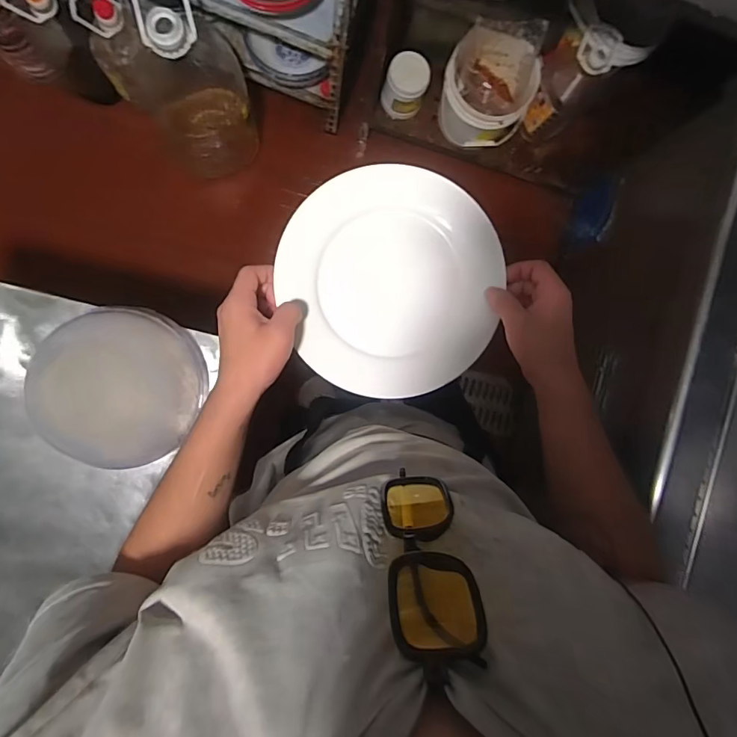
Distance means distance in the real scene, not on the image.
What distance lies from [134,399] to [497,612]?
47.4 cm

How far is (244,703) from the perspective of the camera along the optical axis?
19.8cm

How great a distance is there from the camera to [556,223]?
4.574ft

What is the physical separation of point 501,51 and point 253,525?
144.1 cm

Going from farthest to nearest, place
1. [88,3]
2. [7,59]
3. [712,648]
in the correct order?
[7,59], [88,3], [712,648]

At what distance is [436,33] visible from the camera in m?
1.217

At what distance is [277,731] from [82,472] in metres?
0.570

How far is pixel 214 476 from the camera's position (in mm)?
426

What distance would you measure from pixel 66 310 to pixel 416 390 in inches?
19.75

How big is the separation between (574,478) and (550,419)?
6.1cm

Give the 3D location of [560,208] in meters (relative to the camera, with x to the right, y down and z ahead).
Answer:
(0.593, -0.494, 1.375)

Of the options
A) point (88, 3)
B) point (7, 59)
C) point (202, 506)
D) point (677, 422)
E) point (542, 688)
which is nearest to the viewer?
point (542, 688)

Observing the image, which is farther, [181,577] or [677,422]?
[677,422]

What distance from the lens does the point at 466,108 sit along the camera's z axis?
3.881 feet

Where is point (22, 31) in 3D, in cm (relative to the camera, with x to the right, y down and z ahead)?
(-93.2, -90.8, 120.1)

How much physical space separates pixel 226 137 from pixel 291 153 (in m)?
0.209

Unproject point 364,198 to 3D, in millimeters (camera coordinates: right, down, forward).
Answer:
(-4, -186, 488)

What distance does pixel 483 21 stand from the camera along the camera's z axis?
3.596 ft

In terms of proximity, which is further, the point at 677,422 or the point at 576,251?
the point at 576,251

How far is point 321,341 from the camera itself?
0.495m

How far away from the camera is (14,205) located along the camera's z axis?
143.9 centimetres

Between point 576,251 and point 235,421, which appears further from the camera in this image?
point 576,251

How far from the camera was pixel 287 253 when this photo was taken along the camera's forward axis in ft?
1.580
